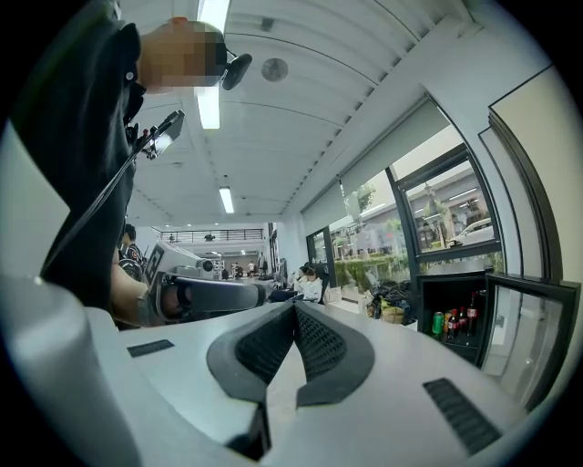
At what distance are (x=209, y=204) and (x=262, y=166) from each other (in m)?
1.901

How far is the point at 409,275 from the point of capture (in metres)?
1.218

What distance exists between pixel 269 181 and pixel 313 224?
138.5cm

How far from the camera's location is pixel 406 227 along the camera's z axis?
1.201m

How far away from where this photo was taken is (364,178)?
169.0 cm

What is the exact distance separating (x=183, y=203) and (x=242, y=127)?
261.2 cm

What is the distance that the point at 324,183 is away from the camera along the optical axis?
2.481 m

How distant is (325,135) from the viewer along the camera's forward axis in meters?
1.701

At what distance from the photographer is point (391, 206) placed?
1.447 m

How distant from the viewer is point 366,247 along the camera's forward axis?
1.898 metres

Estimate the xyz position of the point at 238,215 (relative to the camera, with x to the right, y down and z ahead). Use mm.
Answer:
(-1609, -529, 3865)

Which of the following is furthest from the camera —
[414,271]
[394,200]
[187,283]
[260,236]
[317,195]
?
[260,236]

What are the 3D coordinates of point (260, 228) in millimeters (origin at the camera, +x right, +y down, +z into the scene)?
(-1066, -175, 4510)

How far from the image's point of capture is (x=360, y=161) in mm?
1729

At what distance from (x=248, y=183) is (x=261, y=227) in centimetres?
199.9

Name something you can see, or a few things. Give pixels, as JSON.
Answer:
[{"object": "green can", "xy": [438, 326]}]

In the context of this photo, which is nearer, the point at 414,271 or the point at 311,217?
the point at 414,271

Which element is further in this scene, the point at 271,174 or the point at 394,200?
the point at 271,174
